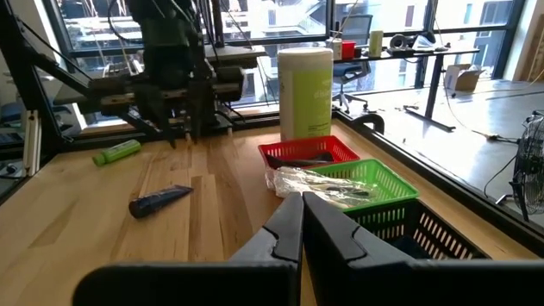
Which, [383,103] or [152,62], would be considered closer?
[152,62]

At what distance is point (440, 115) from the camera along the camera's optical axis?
126.69 inches

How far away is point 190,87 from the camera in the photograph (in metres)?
0.348

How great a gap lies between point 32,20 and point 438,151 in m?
3.760

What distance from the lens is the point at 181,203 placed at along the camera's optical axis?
458 millimetres

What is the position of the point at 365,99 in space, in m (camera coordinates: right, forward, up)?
(1.240, 3.653, 0.705)

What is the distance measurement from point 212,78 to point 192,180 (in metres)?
0.229

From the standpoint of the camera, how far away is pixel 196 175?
1.784 ft

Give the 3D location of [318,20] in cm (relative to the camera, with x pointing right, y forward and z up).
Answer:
(56.0, 333.4, 159.5)

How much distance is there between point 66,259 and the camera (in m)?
0.357

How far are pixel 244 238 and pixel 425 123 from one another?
10.674 ft

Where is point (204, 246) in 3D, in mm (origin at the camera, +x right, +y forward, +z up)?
(-88, 367, -122)

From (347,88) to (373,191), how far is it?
3.520m

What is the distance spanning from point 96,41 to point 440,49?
11.608 ft

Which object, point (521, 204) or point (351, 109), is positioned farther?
point (351, 109)

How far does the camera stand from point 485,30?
12.842 feet

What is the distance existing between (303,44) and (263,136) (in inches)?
118.29

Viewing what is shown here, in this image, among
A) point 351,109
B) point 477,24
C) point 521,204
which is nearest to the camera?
point 521,204

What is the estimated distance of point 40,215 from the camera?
0.447m

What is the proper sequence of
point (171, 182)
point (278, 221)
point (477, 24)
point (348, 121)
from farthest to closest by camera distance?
point (477, 24), point (348, 121), point (171, 182), point (278, 221)

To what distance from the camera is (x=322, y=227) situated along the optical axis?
0.245 feet

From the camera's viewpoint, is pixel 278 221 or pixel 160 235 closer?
pixel 278 221

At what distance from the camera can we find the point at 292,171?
384mm
